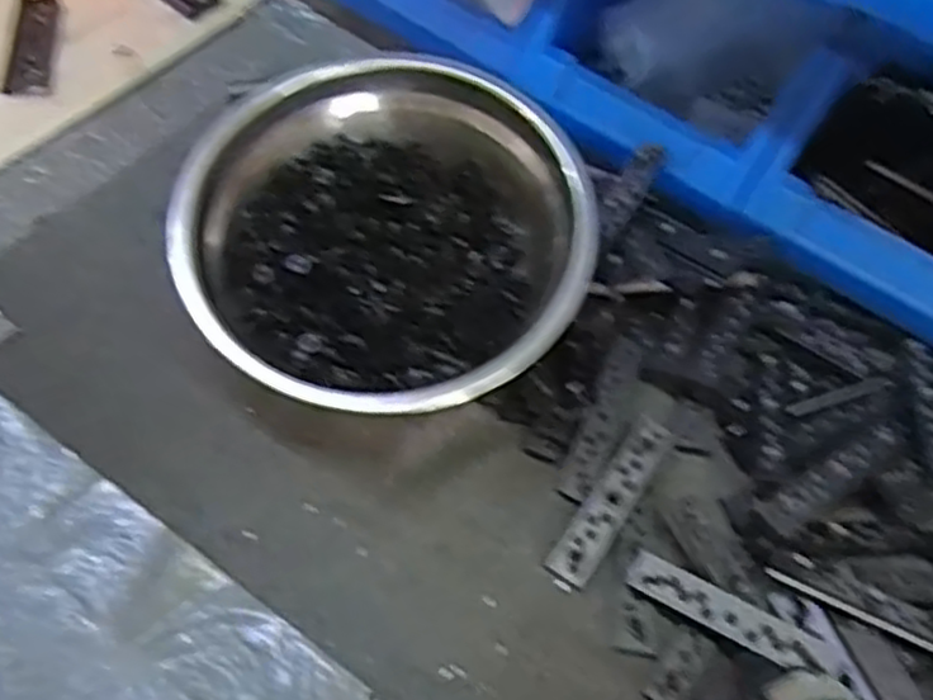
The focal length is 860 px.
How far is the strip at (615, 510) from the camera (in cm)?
40.2
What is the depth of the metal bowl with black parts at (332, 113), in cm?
42.3
